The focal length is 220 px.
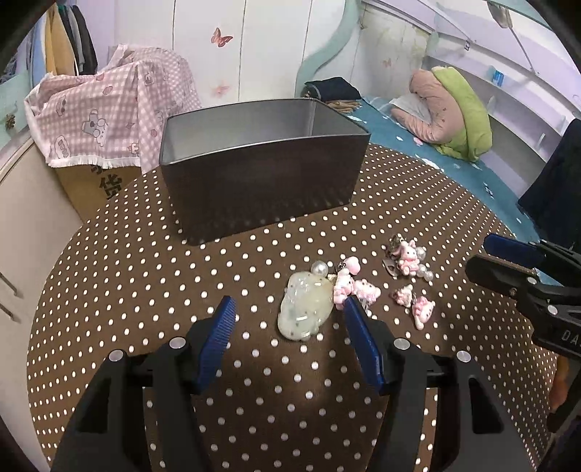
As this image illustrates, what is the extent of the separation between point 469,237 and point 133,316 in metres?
0.308

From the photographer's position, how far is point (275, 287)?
0.139 m

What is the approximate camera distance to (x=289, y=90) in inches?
49.75

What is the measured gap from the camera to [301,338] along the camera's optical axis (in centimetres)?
11.4

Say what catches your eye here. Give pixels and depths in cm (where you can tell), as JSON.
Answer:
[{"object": "pale green pendant", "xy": [305, 308], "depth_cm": 12.3}, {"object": "pink checked cloth", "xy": [108, 112]}, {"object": "dark metal tin", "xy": [261, 181], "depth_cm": 13.7}]

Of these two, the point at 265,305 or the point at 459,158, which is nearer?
the point at 265,305

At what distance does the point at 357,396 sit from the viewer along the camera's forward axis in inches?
3.88

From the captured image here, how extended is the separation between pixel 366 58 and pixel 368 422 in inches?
74.35

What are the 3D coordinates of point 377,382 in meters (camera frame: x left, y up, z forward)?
(-0.029, -0.048, 0.063)

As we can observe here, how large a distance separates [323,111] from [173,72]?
3.134 feet

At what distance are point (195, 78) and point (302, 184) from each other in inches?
53.89

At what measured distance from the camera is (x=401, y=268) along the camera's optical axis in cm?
14.6

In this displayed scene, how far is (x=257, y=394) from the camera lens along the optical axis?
9.7cm

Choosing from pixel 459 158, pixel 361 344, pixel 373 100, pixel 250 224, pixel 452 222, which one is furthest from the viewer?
pixel 373 100

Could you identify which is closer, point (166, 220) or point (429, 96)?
point (166, 220)

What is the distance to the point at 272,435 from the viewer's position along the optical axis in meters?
0.083

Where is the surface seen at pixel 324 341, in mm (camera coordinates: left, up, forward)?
(-19, -56, 119)

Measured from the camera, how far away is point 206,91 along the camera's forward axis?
1071mm
